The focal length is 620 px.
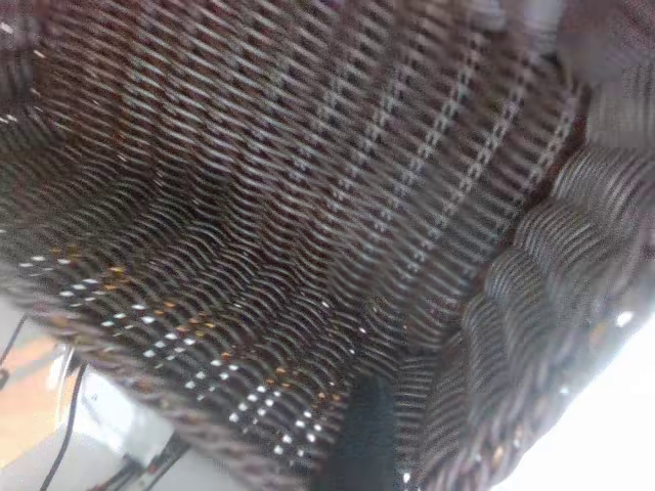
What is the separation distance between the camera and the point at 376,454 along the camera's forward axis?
93mm

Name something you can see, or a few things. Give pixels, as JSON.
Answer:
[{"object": "black basket", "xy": [255, 205]}]
